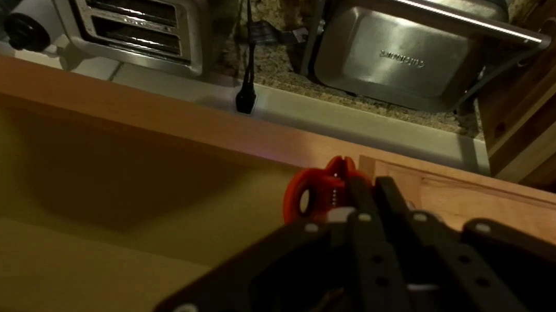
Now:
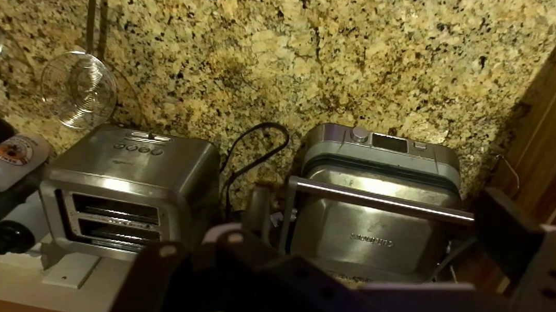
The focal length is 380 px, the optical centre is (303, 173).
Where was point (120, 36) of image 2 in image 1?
out of view
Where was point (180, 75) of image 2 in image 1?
out of view
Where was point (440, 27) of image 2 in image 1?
out of view
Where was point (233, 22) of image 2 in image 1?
out of view
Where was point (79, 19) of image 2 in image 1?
out of view
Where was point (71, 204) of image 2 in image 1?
out of view
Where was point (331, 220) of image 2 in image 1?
[362, 34]
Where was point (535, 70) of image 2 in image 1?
out of view
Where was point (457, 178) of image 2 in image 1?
out of view
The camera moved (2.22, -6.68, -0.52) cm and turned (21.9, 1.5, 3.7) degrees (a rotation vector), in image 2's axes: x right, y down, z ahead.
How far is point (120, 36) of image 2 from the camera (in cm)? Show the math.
Match in image 1: out of view, so can't triangulate
Depth ~ 66.7 cm
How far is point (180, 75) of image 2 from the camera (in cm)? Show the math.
Match in image 1: out of view, so can't triangulate
Depth ~ 69.3 cm
